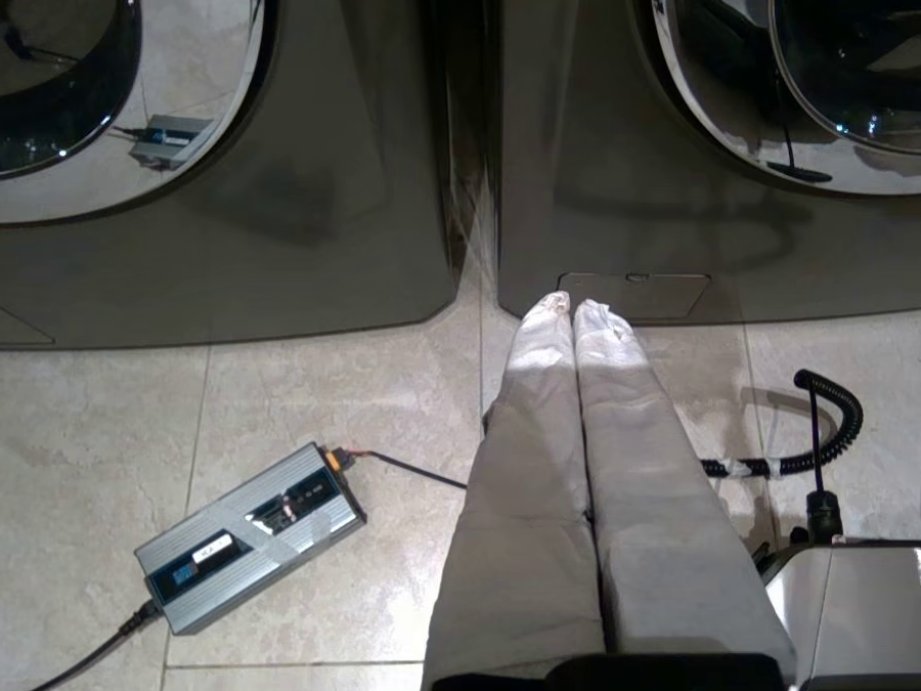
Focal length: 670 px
Query: Width of the grey charger box please. Give it in millimetres.
Result: 104
Query: Give me the range from the camera to the grey charger box. Give it in millimetres.
Result: 698
Query: Longest side of the grey charger box — how long? Give it in millimetres.
Result: 218
